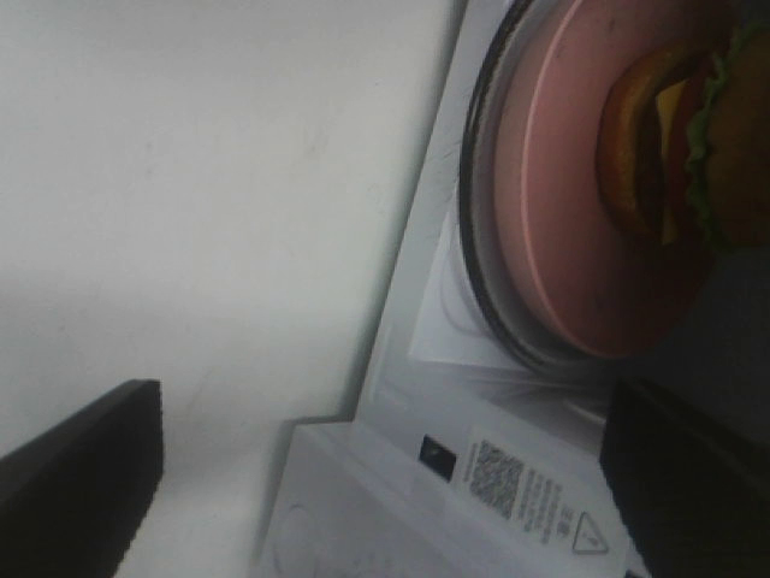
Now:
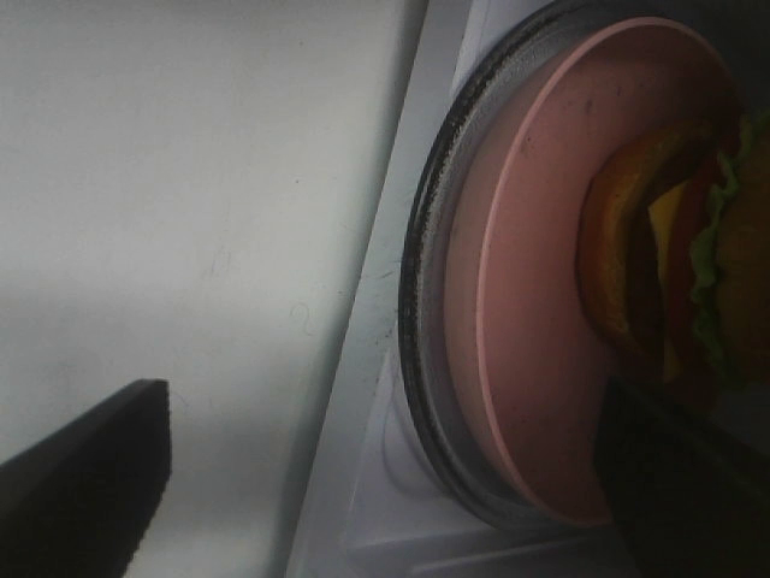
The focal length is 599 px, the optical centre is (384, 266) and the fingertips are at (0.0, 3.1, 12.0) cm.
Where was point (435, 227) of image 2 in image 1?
[488, 114]
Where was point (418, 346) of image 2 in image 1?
[471, 207]
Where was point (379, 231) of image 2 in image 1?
[441, 122]
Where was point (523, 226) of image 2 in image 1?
[555, 124]
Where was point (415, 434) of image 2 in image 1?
[467, 282]
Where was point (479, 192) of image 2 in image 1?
[526, 80]
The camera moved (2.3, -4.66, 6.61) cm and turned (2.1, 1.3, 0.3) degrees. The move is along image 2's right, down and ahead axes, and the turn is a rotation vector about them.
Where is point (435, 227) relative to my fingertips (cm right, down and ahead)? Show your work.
In image 1: (488, 114)
Lens distortion: small
With the camera's turn undone = (488, 114) rotated by (-2.1, -1.3, -0.3) degrees = (472, 137)
Disparity in y = 137 − 227 = -90 px
Pixels from centre = 137 − 266 = -129 px
Depth = (focal length × move down − pixels from centre × move ahead) / disparity = (599 × (-4.66) − (-129) × 6.61) / (-90) = (-2791.34 − (-852.69)) / (-90) = -1938.65 / (-90) = 21.5 cm
Right of the camera = (x − centre x) × depth / focal length = (435 − 384) × 21.5 / 599 = 1.8 cm
Down from the camera = (y − centre y) × depth / focal length = (227 − 266) × 21.5 / 599 = -1.4 cm
From the fingertips = (right, down, depth) − fingertips = (1.8, -1.4, 21.5) − (0.0, 3.1, 12.0) = (1.8, -4.5, 9.5) cm
If I closed now, would that point be between the fingertips? no
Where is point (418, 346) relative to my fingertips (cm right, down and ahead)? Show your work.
In image 1: (471, 207)
Lens distortion: small
With the camera's turn undone = (471, 207) rotated by (-2.1, -1.3, -0.3) degrees = (457, 229)
Disparity in y = 229 − 346 = -117 px
Pixels from centre = 229 − 266 = -37 px
Depth = (focal length × move down − pixels from centre × move ahead) / disparity = (599 × (-4.66) − (-37) × 6.61) / (-117) = (-2791.34 − (-244.57)) / (-117) = -2546.77 / (-117) = 21.8 cm
Right of the camera = (x − centre x) × depth / focal length = (418 − 384) × 21.8 / 599 = 1.2 cm
Down from the camera = (y − centre y) × depth / focal length = (346 − 266) × 21.8 / 599 = 2.9 cm
From the fingertips = (right, down, depth) − fingertips = (1.2, 2.9, 21.8) − (0.0, 3.1, 12.0) = (1.2, -0.2, 9.8) cm
If I closed now, would that point be between the fingertips? no
